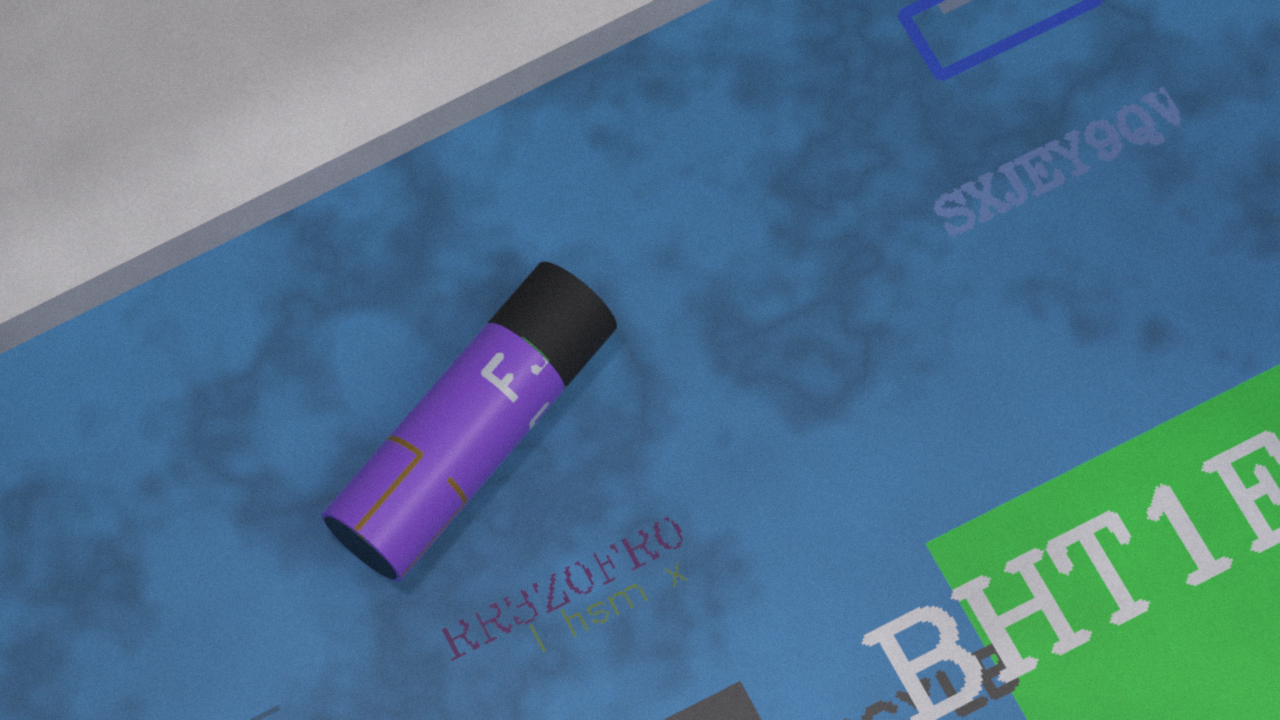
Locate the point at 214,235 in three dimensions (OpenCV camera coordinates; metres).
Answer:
(-0.089, -0.026, 0.755)

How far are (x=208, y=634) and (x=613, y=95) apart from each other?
145 mm

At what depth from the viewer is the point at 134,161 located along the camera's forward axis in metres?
0.753

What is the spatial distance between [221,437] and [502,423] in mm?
62

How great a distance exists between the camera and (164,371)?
75.0cm

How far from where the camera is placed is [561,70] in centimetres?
77.1

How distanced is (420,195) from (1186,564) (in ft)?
0.585

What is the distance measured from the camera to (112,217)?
2.456ft

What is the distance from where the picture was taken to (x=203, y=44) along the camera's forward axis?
2.502ft

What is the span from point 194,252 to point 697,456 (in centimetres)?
11.5

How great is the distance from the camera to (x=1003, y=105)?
767mm

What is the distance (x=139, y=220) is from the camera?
748 mm

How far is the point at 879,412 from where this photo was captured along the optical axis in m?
0.742

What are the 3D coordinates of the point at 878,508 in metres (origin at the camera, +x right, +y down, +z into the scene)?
(0.049, 0.030, 0.735)

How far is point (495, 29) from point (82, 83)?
8.8cm

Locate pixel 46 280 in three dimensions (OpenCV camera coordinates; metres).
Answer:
(-0.123, -0.016, 0.744)

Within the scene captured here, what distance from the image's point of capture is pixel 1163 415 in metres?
0.740

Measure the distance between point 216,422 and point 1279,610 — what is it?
8.69 inches
